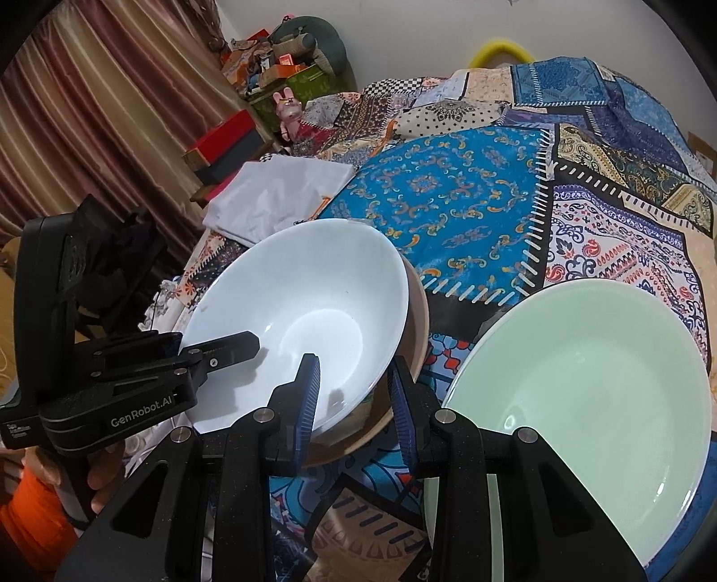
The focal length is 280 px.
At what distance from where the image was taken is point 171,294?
66.2 centimetres

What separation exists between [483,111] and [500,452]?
23.03 inches

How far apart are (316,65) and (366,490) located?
1.770 metres

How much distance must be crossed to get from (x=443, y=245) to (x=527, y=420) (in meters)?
0.149

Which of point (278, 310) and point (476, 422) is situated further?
point (278, 310)

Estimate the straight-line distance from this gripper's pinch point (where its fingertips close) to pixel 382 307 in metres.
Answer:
0.036

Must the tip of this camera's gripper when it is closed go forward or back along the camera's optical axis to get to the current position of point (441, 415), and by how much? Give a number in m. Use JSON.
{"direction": "back", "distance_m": 0.055}

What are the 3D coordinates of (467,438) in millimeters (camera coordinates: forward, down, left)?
(64, 39, -32)

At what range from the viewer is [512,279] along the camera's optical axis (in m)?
0.166

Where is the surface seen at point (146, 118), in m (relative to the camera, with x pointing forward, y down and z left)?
(0.961, -0.985, 1.122)

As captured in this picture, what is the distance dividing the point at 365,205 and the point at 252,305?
0.159m

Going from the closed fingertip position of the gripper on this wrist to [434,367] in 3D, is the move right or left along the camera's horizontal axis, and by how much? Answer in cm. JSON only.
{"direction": "right", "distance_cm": 5.2}

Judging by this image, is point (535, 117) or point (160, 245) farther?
point (160, 245)

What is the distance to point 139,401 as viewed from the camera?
0.083 metres

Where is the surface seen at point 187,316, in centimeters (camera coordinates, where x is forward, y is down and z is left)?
(61.6, 4.9, 41.7)

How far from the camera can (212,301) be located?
0.169 m

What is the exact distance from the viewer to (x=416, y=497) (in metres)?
0.118

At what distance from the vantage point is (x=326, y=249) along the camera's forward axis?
170 mm

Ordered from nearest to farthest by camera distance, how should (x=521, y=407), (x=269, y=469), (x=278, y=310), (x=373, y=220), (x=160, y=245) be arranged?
(x=269, y=469) → (x=521, y=407) → (x=278, y=310) → (x=373, y=220) → (x=160, y=245)

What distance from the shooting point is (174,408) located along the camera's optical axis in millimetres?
97

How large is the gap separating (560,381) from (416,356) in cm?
8.7

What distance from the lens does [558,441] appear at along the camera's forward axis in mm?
98

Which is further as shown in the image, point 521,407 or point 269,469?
point 521,407

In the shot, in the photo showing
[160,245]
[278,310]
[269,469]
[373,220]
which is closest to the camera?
[269,469]

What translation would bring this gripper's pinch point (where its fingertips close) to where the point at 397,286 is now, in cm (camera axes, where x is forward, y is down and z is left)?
(-0.3, -4.2, -2.0)

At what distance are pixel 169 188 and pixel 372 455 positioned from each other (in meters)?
1.640

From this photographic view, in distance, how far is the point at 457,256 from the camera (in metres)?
0.201
